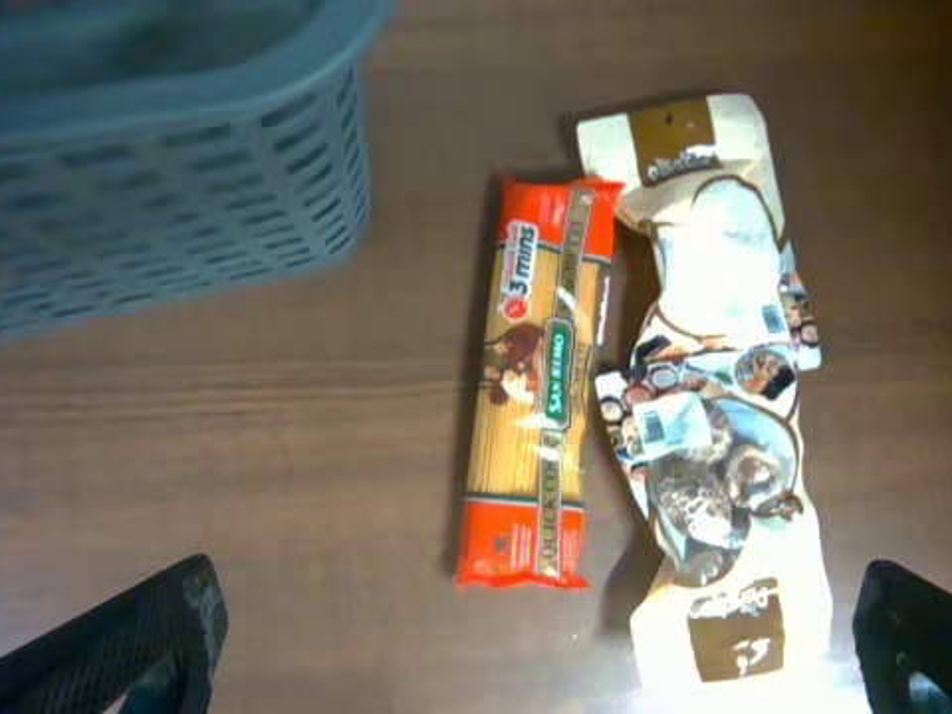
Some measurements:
the slim orange spaghetti packet @ (554,254) lateral position vs fingertips (millimetres; positive means right): 6
camera-to-slim orange spaghetti packet @ (554,254) distance (millimetres): 468
